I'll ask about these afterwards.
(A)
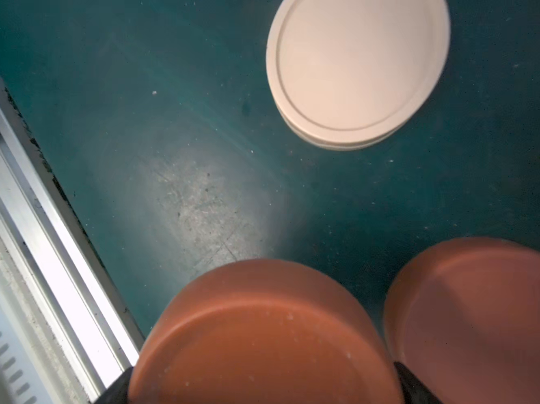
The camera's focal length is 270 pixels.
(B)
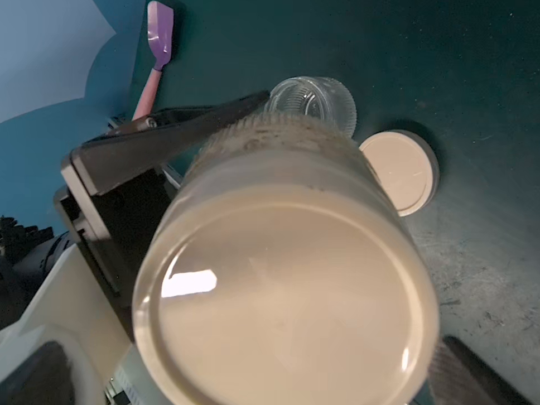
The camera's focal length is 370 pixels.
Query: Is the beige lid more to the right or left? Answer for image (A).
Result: Right
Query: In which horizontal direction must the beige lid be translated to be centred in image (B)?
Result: Left
